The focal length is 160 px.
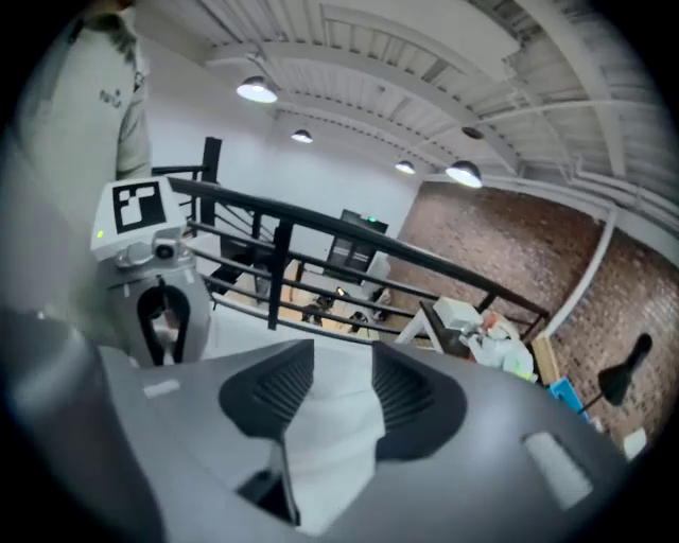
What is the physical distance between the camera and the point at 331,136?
4583mm

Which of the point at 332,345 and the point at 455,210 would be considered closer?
the point at 332,345

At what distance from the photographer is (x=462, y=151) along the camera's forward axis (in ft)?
8.994

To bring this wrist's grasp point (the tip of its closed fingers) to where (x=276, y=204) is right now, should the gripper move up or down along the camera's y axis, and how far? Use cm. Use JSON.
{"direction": "up", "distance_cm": 30.6}

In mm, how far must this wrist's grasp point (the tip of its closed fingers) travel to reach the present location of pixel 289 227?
664

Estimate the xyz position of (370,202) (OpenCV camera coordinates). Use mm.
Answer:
(1125, -2348, 5754)

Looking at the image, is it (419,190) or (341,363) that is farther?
(419,190)

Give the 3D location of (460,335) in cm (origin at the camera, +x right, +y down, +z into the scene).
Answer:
(56.5, 33.7, 61.1)

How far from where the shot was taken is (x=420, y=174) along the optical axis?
515.2 centimetres

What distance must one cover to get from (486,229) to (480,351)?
10.845 feet

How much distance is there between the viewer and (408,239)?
213.93 inches

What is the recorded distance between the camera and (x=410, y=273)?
4799 mm

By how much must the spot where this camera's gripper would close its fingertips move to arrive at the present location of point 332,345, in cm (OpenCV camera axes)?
(-5.4, 53.5, 97.5)

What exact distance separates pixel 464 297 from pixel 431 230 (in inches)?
92.71

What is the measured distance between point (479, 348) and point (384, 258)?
21.174 ft

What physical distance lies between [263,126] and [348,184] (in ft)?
11.771

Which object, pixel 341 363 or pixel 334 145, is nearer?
pixel 341 363

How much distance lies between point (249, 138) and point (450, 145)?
5720 millimetres

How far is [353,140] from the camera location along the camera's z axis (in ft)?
15.277

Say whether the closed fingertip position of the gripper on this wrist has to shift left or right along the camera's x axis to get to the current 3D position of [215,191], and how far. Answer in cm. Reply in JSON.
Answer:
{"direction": "left", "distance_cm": 58.2}

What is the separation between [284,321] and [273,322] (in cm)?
8.5

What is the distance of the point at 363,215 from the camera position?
19.719 feet

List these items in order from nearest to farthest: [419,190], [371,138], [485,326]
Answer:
[485,326] < [371,138] < [419,190]

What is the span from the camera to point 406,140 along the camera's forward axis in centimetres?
319.7

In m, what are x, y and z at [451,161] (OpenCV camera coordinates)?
(2.957, -2.746, 3.334)

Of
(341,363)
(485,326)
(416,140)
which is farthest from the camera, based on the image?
(416,140)

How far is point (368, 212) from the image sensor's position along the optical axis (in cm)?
595.2
